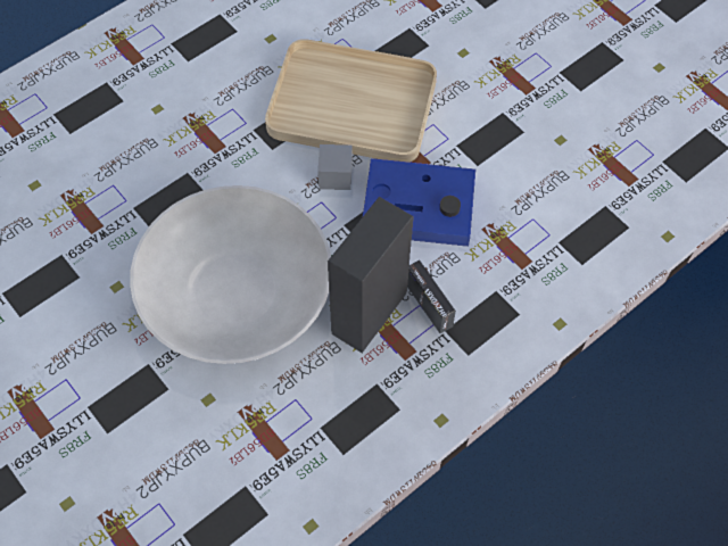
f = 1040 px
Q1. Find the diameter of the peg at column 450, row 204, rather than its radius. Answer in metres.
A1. 0.021

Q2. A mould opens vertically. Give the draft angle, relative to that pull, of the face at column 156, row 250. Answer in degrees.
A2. 39

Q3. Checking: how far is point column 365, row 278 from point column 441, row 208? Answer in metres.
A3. 0.198

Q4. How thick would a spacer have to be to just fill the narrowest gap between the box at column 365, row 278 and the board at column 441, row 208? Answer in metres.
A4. 0.044

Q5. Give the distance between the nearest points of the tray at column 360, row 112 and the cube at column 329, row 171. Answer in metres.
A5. 0.012

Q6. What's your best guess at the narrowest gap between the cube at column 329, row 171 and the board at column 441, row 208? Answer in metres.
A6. 0.017

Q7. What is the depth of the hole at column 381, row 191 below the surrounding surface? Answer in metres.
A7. 0.004

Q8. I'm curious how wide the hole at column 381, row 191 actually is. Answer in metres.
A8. 0.019

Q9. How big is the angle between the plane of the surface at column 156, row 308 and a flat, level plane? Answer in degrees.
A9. 45

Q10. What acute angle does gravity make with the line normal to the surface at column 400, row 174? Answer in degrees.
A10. 0

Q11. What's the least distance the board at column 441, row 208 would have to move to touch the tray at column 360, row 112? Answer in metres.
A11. 0.011

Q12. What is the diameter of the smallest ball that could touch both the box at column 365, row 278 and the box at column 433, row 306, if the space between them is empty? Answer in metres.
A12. 0.004

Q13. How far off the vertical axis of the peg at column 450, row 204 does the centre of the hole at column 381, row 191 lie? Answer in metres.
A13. 0.070

